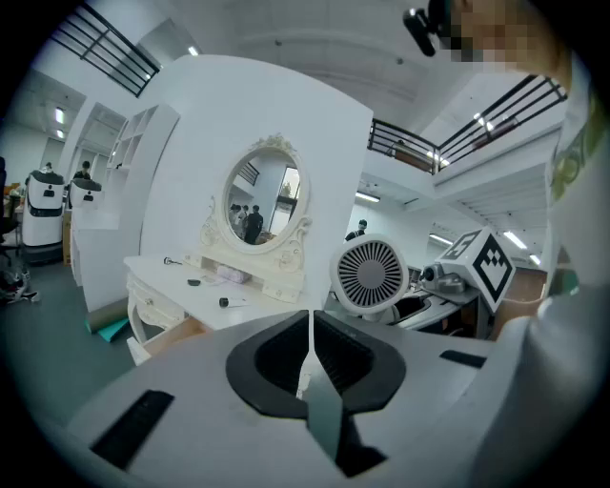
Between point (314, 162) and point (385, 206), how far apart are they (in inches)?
138.17

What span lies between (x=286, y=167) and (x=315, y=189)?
230mm

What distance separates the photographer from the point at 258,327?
0.253 ft

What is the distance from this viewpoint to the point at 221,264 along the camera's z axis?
0.675m

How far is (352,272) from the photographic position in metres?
0.126

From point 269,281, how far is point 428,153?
4088mm

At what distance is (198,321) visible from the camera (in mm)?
421

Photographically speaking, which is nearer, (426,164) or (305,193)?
(305,193)

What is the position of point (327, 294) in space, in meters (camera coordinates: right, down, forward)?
(0.112, 0.296, 0.781)

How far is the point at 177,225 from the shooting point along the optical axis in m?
0.813

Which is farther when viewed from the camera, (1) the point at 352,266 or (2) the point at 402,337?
(1) the point at 352,266

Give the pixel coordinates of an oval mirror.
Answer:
(265,201)

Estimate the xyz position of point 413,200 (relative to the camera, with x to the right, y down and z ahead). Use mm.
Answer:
(2580, -1033, 2980)

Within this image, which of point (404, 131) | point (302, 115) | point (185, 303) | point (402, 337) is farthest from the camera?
point (404, 131)

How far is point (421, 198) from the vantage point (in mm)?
2598

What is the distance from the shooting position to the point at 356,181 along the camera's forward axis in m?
0.757

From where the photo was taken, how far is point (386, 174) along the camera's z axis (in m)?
2.387

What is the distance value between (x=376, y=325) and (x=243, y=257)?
2.596ft
